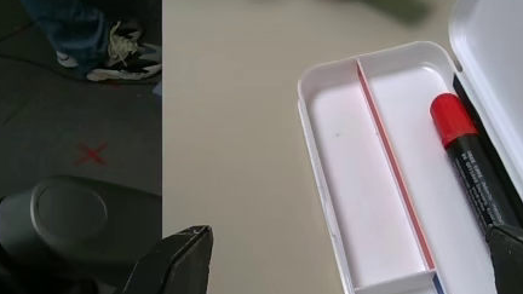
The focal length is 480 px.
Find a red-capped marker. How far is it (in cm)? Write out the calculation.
Position in the image: (459, 136)
Edge pixels: (457, 171), (487, 157)
Size in the image = sqrt((487 - 457)**2 + (171 - 157)**2) = 33 px
Real size ~ 1.5 cm
Distance = focal length * real size / size in the image = 480 * 1.5 / 33 = 21.8 cm
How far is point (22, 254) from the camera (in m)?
0.38
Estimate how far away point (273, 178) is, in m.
0.25
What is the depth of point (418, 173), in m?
0.24
